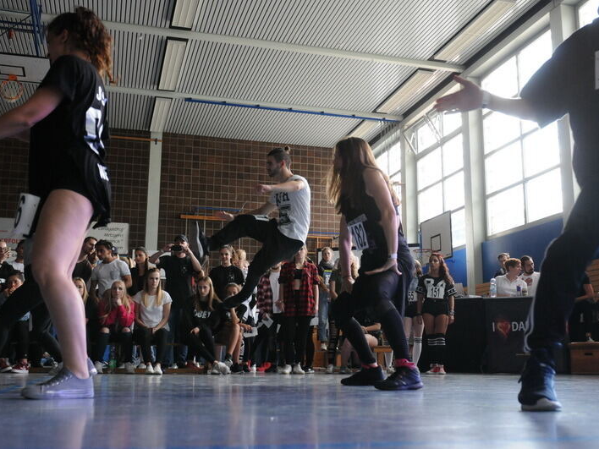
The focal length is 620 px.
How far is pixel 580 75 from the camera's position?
2.17 meters

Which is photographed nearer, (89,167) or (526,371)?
(526,371)

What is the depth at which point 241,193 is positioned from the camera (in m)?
17.5

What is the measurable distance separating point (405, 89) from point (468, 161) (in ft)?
7.86

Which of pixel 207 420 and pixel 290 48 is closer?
pixel 207 420

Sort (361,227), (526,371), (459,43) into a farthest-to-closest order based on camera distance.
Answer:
(459,43) → (361,227) → (526,371)

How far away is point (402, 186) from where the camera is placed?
16.2m

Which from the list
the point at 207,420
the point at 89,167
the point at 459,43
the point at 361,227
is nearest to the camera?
the point at 207,420

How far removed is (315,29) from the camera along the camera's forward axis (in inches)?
468

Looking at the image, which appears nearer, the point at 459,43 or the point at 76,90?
the point at 76,90

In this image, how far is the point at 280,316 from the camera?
7.44 metres

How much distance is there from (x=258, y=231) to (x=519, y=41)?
940 cm

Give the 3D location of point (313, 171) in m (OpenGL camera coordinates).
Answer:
(0.41, 1.56, -18.29)

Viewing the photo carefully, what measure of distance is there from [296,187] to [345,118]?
12.4 meters

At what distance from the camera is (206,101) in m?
14.9

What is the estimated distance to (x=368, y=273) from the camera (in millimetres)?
3457

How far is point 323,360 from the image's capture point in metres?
9.92

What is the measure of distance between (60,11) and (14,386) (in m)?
9.85

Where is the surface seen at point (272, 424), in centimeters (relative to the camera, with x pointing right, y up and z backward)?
(-7, -52, -161)

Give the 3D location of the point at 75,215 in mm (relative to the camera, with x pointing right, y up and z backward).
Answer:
(-873, 36, -2443)

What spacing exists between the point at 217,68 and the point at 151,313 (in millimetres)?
7539

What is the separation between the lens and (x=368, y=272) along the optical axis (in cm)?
346

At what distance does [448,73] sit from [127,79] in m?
7.20
